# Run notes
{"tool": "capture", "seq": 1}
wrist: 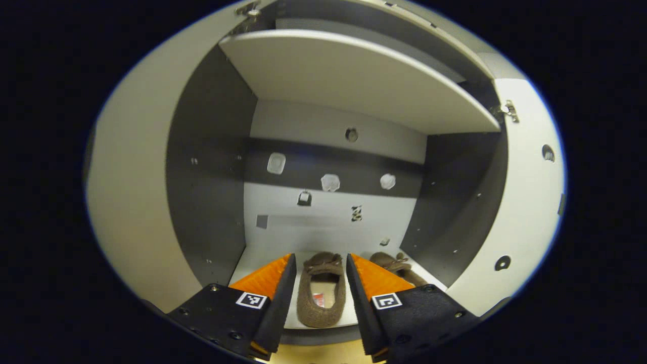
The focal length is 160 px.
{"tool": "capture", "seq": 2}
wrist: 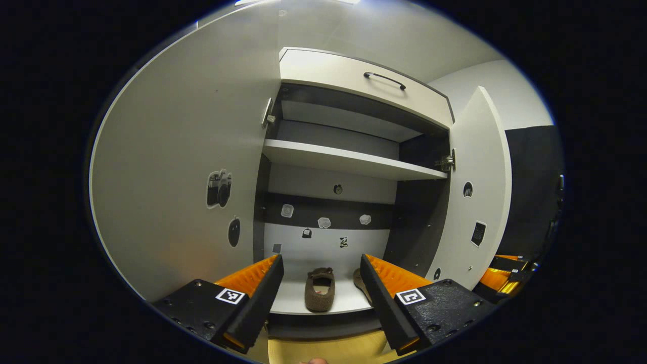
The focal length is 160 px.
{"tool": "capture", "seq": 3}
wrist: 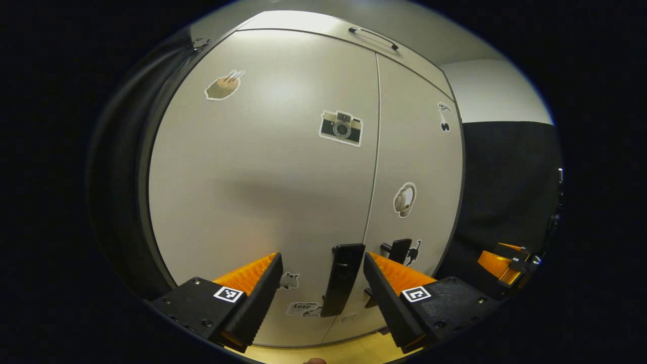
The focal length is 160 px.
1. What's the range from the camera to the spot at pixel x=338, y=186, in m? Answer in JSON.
{"result_m": 0.166}
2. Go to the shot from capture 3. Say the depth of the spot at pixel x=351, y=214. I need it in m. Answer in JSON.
{"result_m": 0.176}
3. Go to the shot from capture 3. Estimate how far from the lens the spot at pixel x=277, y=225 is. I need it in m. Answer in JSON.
{"result_m": 0.150}
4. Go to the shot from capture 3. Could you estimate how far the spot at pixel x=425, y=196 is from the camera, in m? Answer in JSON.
{"result_m": 0.219}
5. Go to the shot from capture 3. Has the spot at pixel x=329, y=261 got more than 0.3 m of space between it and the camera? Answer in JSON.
{"result": false}
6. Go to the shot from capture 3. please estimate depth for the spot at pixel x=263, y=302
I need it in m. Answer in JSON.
{"result_m": 0.074}
